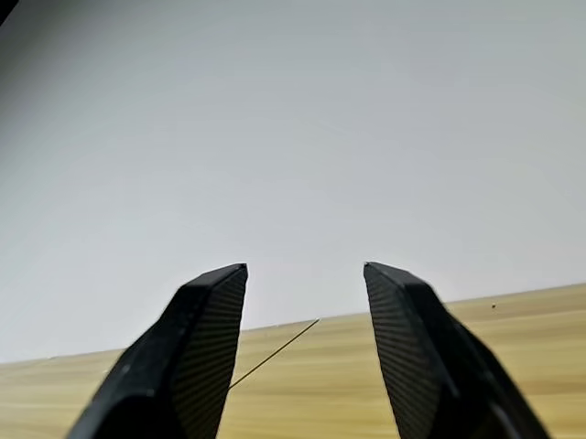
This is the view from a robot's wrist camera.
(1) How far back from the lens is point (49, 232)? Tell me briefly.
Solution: Looks like 89.2 cm.
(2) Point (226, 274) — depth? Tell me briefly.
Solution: Looks like 8.2 cm.
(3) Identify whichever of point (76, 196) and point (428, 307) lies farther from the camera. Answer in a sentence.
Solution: It's point (76, 196).
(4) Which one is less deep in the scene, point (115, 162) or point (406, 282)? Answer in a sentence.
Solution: It looks like point (406, 282) is nearer.
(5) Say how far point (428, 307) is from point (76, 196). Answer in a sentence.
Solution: I'd say 107.4 cm.
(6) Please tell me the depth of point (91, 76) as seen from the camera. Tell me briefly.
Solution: Looks like 83.9 cm.
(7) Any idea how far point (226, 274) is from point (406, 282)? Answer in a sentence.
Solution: It's about 5.0 cm.
